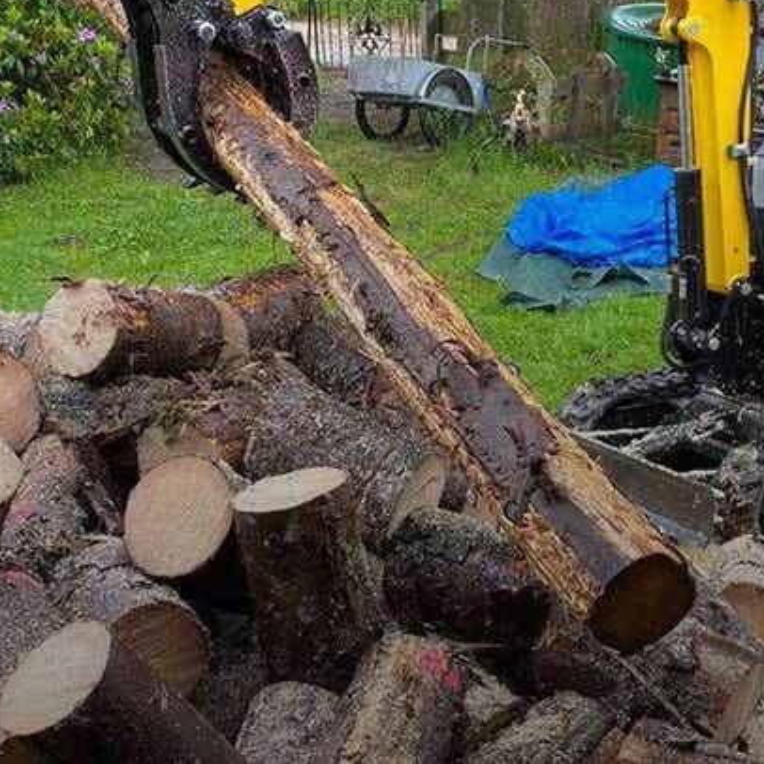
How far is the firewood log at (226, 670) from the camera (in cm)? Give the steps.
Edge pixels: (251, 620), (218, 729)
Actual size ≈ 29.2 cm
Apparent size = √((251 − 218)² + (729 − 620)²) = 114 px
Focal length ≈ 1560 px
Distance = focal length × actual size ÷ apparent size = 1560 × 29.2 ÷ 114 = 399.6 cm
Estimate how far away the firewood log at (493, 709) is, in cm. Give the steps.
Edge pixels: (463, 655), (457, 763)
Actual size ≈ 25.9 cm
Apparent size = √((463 − 457)² + (763 − 655)²) = 108 px
Distance = focal length × actual size ÷ apparent size = 1560 × 25.9 ÷ 108 = 374.1 cm
